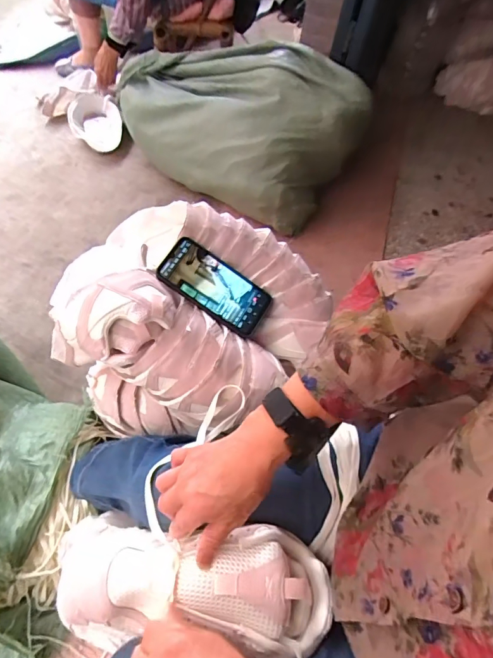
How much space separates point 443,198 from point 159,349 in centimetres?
129.1

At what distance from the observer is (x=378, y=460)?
1.318 feet

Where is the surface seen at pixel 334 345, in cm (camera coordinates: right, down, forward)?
(7.3, 1.3, 34.4)

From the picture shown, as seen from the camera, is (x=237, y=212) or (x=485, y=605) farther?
(x=237, y=212)

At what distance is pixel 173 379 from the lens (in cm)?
54.8

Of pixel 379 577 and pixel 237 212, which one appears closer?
pixel 379 577

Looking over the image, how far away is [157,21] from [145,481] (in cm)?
167.6

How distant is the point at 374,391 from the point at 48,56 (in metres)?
2.156

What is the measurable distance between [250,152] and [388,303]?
2.997 feet

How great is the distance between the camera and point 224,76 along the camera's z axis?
1.128 metres

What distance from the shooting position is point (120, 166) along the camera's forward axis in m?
1.396

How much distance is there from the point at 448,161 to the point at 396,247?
0.516 metres

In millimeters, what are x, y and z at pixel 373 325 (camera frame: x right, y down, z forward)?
(103, -3, 335)

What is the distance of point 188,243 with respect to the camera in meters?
0.592

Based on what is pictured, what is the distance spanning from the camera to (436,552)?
29.0 centimetres

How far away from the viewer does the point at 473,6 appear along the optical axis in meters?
1.820

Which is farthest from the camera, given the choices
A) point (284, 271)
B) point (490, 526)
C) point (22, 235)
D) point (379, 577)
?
point (22, 235)

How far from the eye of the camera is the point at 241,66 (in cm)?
111.0

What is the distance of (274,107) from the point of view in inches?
42.30

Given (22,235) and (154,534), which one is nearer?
(154,534)

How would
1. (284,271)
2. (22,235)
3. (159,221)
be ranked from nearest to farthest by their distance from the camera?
1. (284,271)
2. (159,221)
3. (22,235)

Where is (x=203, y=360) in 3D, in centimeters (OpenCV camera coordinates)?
(-5.9, 4.3, 54.6)

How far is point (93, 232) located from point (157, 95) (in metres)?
0.451
